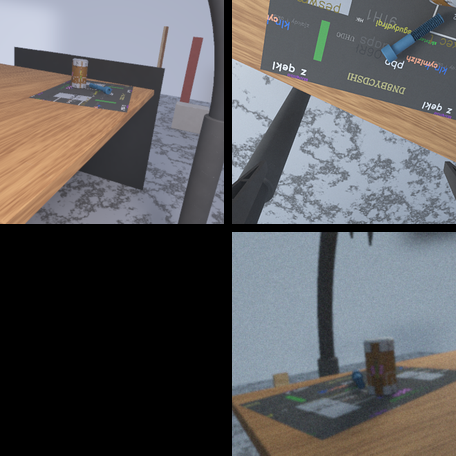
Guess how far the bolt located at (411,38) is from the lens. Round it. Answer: Looking through the camera, the bolt located at (411,38) is about 46 centimetres away.
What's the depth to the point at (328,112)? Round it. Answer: The estimated depth of the point at (328,112) from the camera is 138 centimetres.
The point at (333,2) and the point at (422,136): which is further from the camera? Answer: In terms of distance to the camera, between the point at (333,2) and the point at (422,136) the larger belongs to the point at (422,136).
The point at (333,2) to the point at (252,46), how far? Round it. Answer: The real-world distance between the point at (333,2) and the point at (252,46) is approximately 17 centimetres.
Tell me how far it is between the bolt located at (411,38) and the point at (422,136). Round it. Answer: Measured in 3D, the distance from the bolt located at (411,38) to the point at (422,136) is 22 centimetres.
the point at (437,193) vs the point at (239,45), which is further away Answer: Comparing the point at (239,45) and the point at (437,193), the more distant object is the point at (437,193).
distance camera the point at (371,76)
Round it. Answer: The camera is separated from the point at (371,76) by 52 centimetres.
